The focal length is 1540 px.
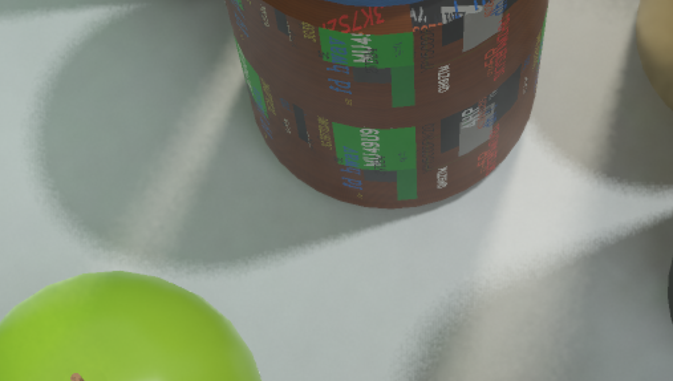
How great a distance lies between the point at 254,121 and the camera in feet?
1.585

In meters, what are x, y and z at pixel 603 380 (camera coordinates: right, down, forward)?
(0.077, 0.055, 0.445)

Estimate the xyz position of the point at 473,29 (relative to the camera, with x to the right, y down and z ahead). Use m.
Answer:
(0.033, -0.038, 0.371)

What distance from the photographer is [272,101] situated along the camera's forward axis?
42.6 cm

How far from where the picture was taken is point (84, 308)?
387mm

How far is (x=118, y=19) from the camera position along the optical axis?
50.0 cm

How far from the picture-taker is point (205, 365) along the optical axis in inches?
15.13

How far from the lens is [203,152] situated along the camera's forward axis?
480mm

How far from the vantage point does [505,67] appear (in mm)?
404

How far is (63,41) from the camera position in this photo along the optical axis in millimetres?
498

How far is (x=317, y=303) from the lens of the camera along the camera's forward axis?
459 mm

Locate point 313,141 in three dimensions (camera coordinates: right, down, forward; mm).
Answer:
(-6, -14, 430)
